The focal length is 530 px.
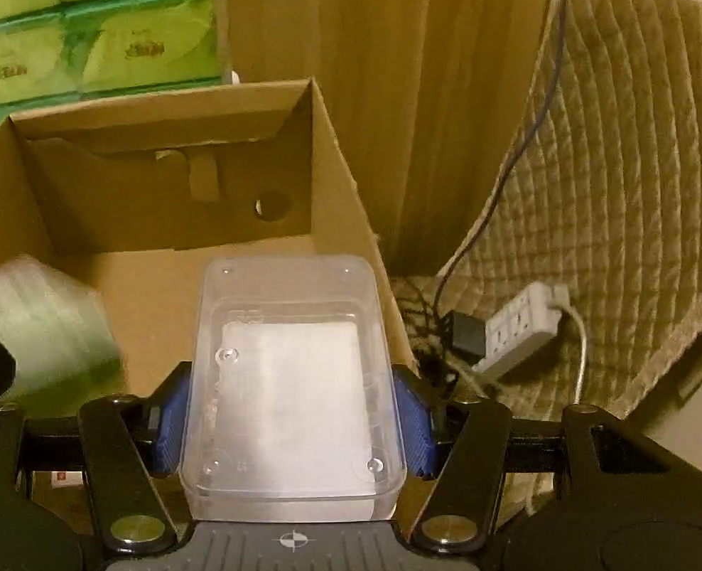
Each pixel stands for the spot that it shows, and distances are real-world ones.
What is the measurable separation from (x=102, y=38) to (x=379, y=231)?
23.90 inches

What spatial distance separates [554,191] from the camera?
25.55 inches

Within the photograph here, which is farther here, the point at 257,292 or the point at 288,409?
the point at 257,292

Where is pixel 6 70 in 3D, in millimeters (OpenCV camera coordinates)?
(-302, -188, 370)

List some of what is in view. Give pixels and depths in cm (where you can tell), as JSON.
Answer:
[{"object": "medicine box", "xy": [38, 325]}, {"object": "quilted chair", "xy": [649, 182], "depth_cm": 48.8}, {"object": "clear plastic case", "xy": [290, 388]}, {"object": "power strip", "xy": [515, 325], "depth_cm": 65.0}]

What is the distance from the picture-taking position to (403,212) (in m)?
0.894

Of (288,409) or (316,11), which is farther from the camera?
(316,11)

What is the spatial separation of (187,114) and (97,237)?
0.416ft

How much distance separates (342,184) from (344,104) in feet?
1.672

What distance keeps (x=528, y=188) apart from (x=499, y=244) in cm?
10.6

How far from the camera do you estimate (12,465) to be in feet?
0.207

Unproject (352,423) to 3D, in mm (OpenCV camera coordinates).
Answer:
(1, 32, 122)

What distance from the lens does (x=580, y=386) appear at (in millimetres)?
585

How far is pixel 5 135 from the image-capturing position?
27.9 centimetres

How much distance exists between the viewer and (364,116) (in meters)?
0.743

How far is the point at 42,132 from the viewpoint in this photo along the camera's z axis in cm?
29.5

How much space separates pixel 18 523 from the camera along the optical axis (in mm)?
51

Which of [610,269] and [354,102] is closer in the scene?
[610,269]
